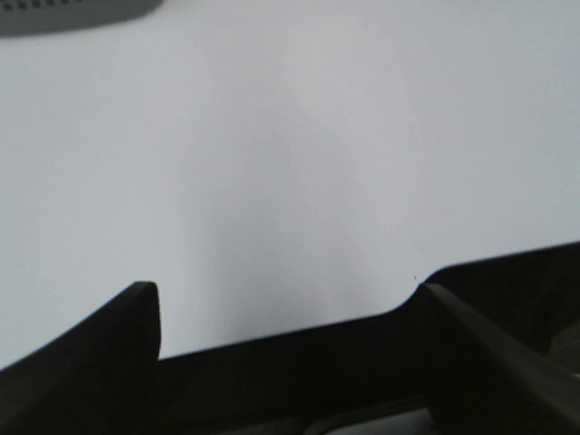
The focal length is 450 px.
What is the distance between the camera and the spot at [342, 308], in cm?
It's about 32.3 centimetres away.
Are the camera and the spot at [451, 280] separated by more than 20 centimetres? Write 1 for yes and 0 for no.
1
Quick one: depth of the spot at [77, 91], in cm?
Depth: 36.0 centimetres.
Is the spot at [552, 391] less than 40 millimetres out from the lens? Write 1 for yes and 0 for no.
0
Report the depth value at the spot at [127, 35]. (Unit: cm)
About 37.7 centimetres.
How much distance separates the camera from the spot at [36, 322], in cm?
It's about 30.8 centimetres away.
